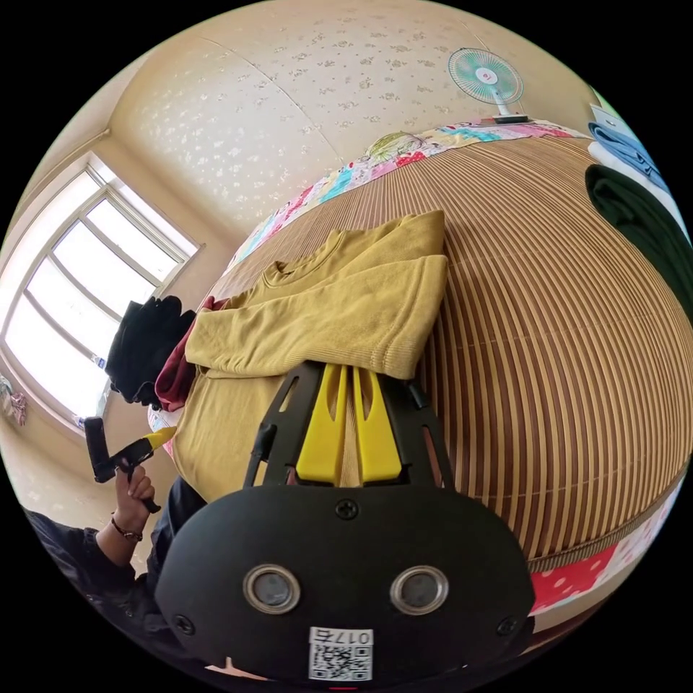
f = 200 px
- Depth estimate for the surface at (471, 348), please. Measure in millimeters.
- 130 mm
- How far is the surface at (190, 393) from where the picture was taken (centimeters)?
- 35.5 cm
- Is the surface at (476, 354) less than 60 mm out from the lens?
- No
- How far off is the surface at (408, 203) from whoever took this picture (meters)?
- 0.306 m
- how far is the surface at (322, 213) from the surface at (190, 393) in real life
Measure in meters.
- 0.633 m
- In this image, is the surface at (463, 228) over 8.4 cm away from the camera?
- Yes
